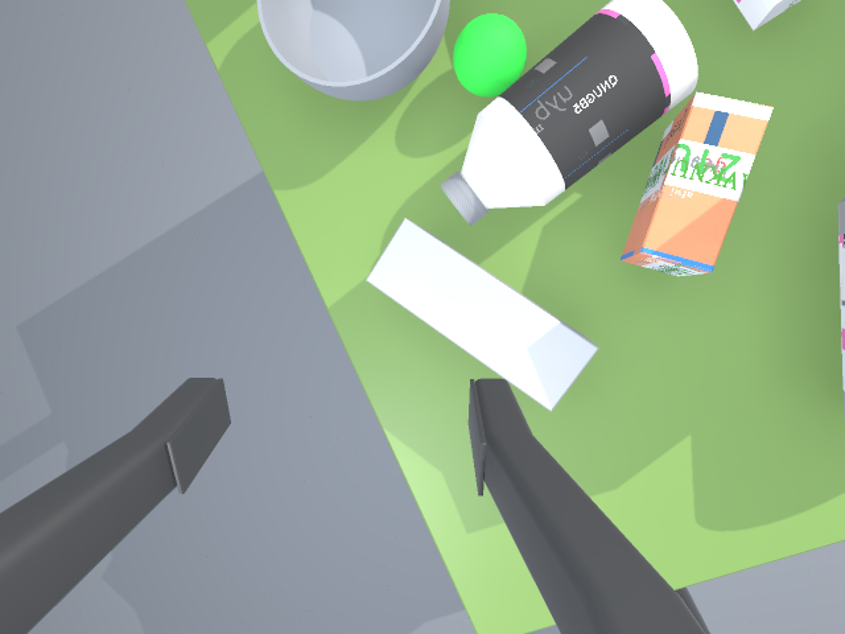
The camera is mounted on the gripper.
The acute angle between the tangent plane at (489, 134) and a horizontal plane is 43°.
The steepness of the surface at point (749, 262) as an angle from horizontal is 0°.
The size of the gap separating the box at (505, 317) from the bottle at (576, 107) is 0.7 inches.
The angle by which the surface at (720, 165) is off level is 0°.
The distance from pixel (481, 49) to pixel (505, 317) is 5.8 inches.
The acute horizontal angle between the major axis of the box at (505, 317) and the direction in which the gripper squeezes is 34°.
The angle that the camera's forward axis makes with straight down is 14°.
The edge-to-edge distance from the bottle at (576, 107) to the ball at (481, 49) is 0.3 inches.
